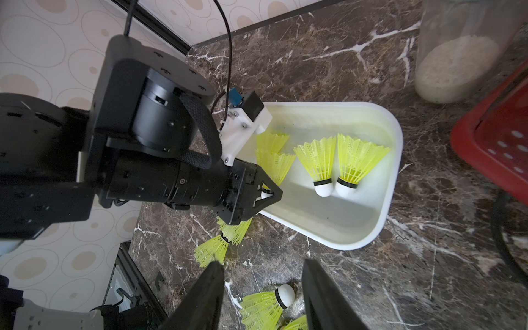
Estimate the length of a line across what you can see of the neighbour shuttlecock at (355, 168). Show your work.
True span ≈ 7.4 cm
Edges: (348, 196), (364, 140)
Apparent span = √((364 − 348)² + (196 − 140)²) = 58 px
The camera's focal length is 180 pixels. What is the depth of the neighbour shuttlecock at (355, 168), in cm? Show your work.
Distance from the camera = focal length × true span ÷ apparent span = 180 × 7.4 ÷ 58 = 23.0 cm
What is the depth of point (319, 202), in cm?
28.8
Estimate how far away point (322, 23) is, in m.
0.35
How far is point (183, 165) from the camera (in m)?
0.18
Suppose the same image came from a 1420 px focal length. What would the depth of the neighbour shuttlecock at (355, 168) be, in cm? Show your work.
Distance from the camera = focal length × true span ÷ apparent span = 1420 × 7.4 ÷ 58 = 181.2 cm
